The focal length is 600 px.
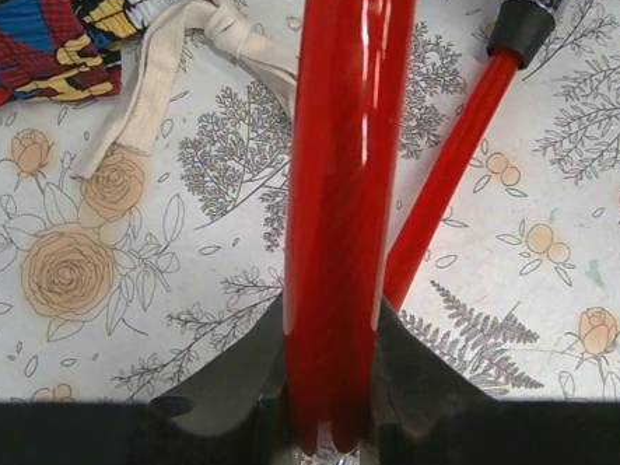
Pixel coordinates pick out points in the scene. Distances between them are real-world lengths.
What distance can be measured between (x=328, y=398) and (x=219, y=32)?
201 millimetres

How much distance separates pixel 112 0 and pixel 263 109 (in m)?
0.079

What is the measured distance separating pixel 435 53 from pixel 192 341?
162 millimetres

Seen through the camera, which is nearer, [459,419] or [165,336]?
[459,419]

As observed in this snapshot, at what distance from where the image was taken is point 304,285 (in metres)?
0.080

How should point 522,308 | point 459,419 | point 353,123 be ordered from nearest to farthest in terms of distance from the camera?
point 459,419 → point 353,123 → point 522,308

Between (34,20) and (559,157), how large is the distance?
21.2 centimetres

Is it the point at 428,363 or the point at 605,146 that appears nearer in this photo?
the point at 428,363

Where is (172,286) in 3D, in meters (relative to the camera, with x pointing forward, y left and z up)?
(0.252, 0.056, -0.022)

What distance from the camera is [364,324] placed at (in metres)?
0.082

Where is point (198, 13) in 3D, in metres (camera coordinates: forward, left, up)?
(0.254, 0.047, 0.093)

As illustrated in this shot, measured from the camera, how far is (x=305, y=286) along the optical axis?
3.16 inches

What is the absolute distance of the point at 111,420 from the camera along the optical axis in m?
0.034

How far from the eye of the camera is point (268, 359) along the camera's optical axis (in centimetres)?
9.3

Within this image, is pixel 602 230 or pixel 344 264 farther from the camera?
pixel 602 230

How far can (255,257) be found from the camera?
0.829 feet

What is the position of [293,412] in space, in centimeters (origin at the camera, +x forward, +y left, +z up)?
(9.2, 0.2, -2.7)

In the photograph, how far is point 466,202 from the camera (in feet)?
0.828

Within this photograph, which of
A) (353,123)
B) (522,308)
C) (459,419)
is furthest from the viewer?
(522,308)

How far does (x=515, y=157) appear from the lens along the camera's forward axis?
254 millimetres

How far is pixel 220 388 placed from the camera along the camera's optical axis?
0.081 meters

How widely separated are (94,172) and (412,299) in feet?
0.474

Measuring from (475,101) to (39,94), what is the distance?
0.180 meters
